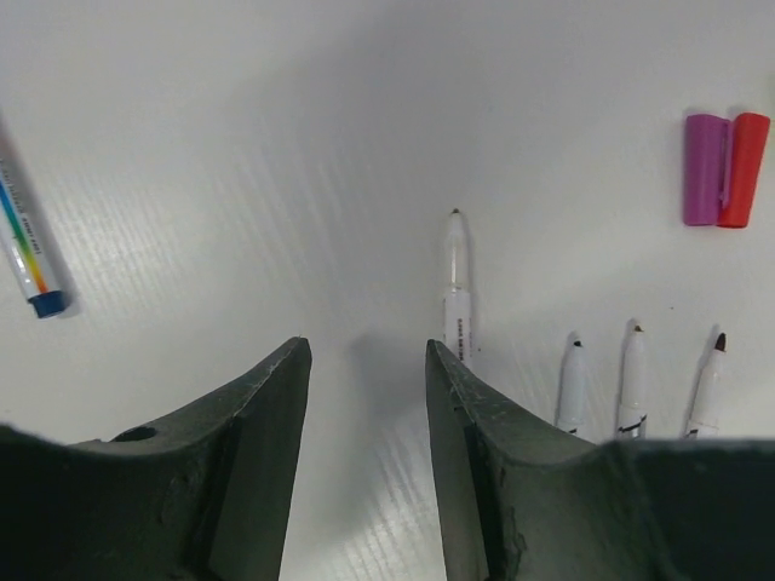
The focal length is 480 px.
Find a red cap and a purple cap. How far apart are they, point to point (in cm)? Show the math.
Red cap: pixel (752, 126), depth ~ 17.3 cm
Purple cap: pixel (709, 132), depth ~ 17.3 cm
Difference in the image plane ~ 1.6 cm
Depth difference = 17.3 - 17.3 = 0.0 cm
Straight-line distance = sqrt(difference in the image plane**2 + depth difference**2) = sqrt(1.6**2 + 0.0**2) = 1.6 cm
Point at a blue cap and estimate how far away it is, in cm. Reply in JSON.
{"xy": [50, 303], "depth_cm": 16.9}
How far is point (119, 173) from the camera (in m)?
0.174
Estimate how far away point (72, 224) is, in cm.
17.3
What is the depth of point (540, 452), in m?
0.066
